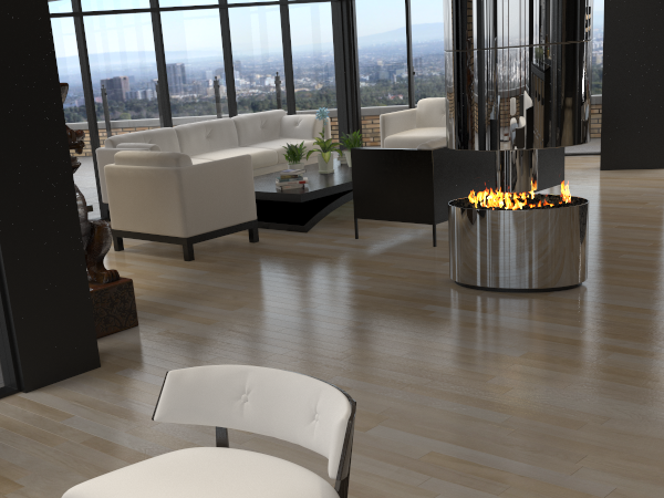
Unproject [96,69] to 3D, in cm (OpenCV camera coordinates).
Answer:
(-238, -181, 1001)

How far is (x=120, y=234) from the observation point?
8.40 metres

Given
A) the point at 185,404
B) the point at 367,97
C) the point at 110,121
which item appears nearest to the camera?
the point at 185,404

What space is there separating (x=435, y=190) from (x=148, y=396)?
11.6 ft

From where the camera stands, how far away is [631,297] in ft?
19.8

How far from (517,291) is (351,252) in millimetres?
1816

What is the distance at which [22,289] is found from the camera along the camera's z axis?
4.92m

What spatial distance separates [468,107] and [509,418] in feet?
8.17

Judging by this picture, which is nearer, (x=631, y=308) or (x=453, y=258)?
(x=631, y=308)

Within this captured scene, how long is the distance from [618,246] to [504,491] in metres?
4.15

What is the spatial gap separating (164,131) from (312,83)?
275cm

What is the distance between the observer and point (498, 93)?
604 centimetres

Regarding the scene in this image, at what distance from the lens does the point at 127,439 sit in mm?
4274

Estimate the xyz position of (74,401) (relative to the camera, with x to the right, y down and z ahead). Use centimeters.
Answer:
(-130, 76, 481)

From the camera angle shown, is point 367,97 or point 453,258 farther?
point 367,97

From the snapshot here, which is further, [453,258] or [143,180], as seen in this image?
[143,180]

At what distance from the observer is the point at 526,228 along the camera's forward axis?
6.16 m

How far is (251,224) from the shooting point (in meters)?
8.38

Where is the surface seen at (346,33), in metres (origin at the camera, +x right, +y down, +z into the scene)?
(0.17, -2.67, 12.70)

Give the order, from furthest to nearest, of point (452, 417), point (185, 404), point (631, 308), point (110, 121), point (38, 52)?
point (110, 121), point (631, 308), point (38, 52), point (452, 417), point (185, 404)

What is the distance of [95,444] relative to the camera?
167 inches

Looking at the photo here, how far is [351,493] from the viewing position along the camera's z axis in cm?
364

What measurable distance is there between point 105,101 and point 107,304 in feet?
15.4
